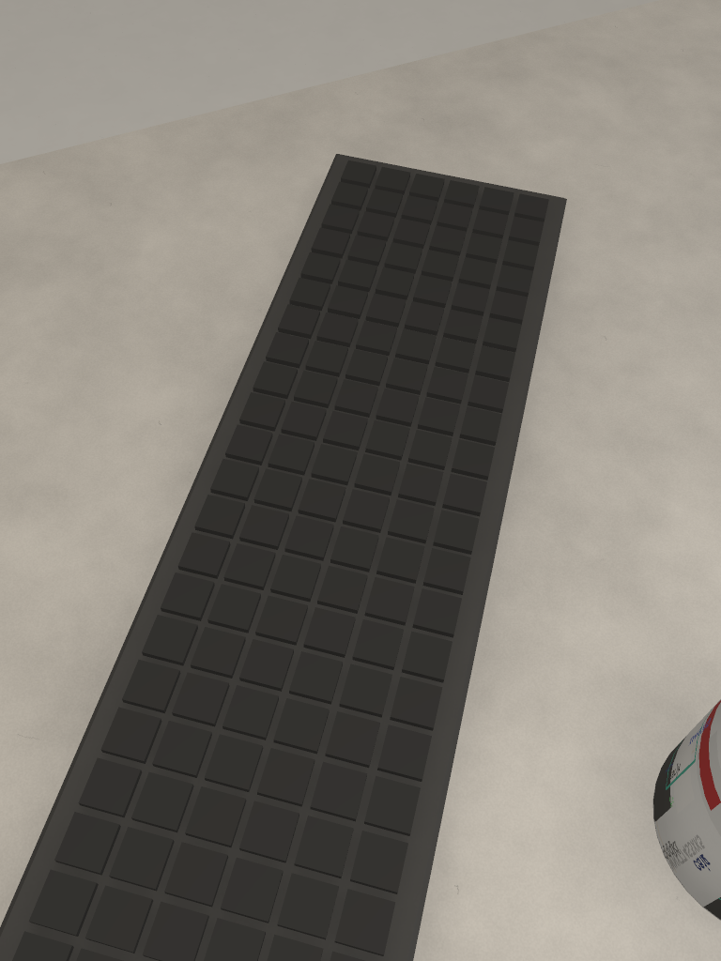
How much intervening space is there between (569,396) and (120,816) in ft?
0.890

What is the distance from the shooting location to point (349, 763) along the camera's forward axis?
1.100ft

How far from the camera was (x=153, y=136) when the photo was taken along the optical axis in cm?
55.2

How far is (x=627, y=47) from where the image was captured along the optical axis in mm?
624

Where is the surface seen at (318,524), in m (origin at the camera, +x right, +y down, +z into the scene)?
(-0.017, 0.018, 0.387)

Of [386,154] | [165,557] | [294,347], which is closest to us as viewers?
[165,557]

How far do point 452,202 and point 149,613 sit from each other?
276mm

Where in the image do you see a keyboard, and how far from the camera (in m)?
(312, 603), 0.370 m

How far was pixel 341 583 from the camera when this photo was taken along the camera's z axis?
37.2 centimetres

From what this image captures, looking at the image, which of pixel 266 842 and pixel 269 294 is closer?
pixel 266 842

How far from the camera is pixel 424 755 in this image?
1.099 ft

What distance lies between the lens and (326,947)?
302 millimetres

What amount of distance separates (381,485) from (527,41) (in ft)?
1.245

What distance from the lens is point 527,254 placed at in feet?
1.584

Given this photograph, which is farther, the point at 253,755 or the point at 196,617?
the point at 196,617

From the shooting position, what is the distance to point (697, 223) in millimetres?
527

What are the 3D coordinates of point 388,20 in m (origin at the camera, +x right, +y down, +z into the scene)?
(0.054, -0.901, 1.860)

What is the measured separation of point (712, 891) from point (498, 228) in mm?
325
